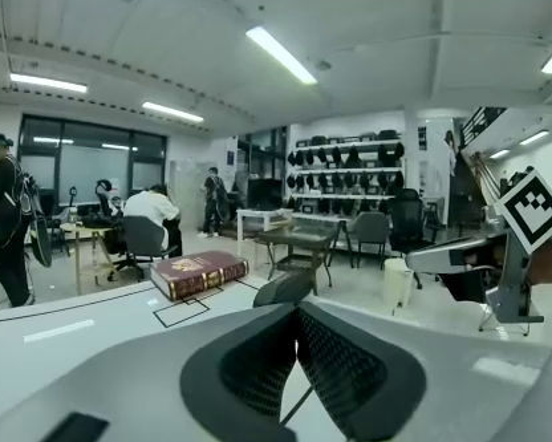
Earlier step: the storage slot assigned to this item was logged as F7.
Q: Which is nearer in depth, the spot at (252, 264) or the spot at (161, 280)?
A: the spot at (161, 280)
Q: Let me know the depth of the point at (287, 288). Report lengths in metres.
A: 0.39 meters
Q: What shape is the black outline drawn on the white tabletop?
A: A rectangle
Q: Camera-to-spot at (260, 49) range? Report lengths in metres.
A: 2.03 meters
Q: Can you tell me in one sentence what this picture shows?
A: A gripper's dark fingers reach over a white table with a thick maroon book on it, in a workshop-like room with people, chairs and shelves in the background.
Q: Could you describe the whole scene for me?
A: A bright indoor workspace is seen from a gripper, with a white table and a thick dark red book in front of it. Behind the table are desks, office chairs, a few people and white shelves filled with dark items. Long lights shine from the ceiling, and another device with a black-and-white square marker is on the right.
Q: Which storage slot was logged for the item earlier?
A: Slot F7
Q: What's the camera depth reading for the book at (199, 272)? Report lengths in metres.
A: 0.47 meters
